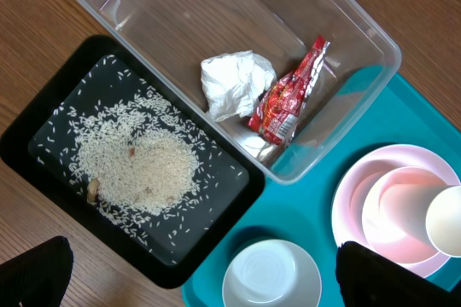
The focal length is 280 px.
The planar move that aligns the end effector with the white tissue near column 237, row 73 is 3.5 cm to the right and 1.7 cm up.
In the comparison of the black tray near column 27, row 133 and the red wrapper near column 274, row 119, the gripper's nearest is the red wrapper.
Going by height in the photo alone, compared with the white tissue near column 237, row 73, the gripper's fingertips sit lower.
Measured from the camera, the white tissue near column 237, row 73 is 31.0 cm away.
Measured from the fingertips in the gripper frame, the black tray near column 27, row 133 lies 22.1 cm to the left, 5.4 cm down and 24.5 cm forward.
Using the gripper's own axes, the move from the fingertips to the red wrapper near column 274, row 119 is 8.0 cm to the right, 3.5 cm down and 24.2 cm forward.
